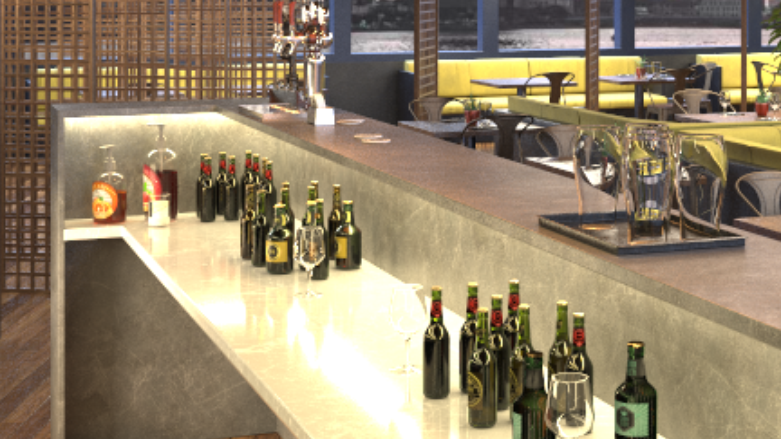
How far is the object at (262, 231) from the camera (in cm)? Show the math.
Opposite edges: (265, 187), (258, 267)
Real size ≈ 27.0 cm
Apparent size = √((265 - 258)² + (267 - 187)²) = 80 px
Focal length ≈ 1600 px
Depth = focal length · real size / apparent size = 1600 · 27.0 / 80 = 540.0 cm
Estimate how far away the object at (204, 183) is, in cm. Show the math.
Opposite edges: (205, 153), (205, 221)
Real size ≈ 27.2 cm
Apparent size = 221 - 153 = 68 px
Depth = focal length · real size / apparent size = 1600 · 27.2 / 68 = 640.0 cm
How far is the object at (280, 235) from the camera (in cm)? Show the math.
Opposite edges: (279, 204), (279, 274)
Real size ≈ 22.8 cm
Apparent size = 274 - 204 = 70 px
Depth = focal length · real size / apparent size = 1600 · 22.8 / 70 = 521.1 cm
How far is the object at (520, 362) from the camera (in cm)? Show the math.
Opposite edges: (525, 304), (517, 410)
Real size ≈ 23.4 cm
Apparent size = √((525 - 517)² + (410 - 304)²) = 106 px
Depth = focal length · real size / apparent size = 1600 · 23.4 / 106 = 353.2 cm
